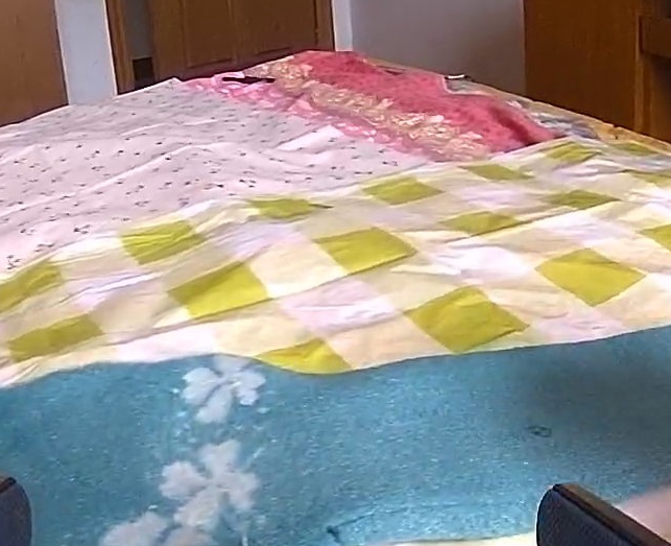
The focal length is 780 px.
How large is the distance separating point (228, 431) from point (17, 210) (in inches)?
18.97

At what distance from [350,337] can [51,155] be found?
0.56 metres

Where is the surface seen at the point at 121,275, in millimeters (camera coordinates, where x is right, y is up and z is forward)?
(-153, -1, 545)

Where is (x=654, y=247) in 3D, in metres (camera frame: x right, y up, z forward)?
(0.239, 0.020, 0.550)

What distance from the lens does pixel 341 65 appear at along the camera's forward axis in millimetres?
1298

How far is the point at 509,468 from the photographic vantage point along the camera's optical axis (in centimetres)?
30.6

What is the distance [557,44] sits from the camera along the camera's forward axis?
151.4cm

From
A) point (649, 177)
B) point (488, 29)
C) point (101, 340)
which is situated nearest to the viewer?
point (101, 340)

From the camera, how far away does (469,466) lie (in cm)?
30.6

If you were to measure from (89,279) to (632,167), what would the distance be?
1.779ft

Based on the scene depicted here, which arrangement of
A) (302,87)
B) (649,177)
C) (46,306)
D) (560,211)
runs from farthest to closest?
(302,87)
(649,177)
(560,211)
(46,306)

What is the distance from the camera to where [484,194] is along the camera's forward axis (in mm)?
681

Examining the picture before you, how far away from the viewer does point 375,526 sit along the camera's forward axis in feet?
0.88

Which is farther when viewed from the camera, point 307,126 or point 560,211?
point 307,126

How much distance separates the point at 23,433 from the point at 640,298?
0.38 metres

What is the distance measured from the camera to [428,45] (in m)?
2.75

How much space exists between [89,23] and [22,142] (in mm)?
1914

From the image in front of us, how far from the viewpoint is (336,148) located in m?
0.83

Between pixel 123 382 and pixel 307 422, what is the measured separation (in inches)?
3.99

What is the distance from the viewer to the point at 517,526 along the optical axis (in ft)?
0.94

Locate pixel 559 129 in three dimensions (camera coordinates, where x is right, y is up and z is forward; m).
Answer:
(0.277, 0.177, 0.924)

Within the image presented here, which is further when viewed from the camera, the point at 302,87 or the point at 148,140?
the point at 302,87

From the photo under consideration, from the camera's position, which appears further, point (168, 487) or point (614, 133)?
point (614, 133)
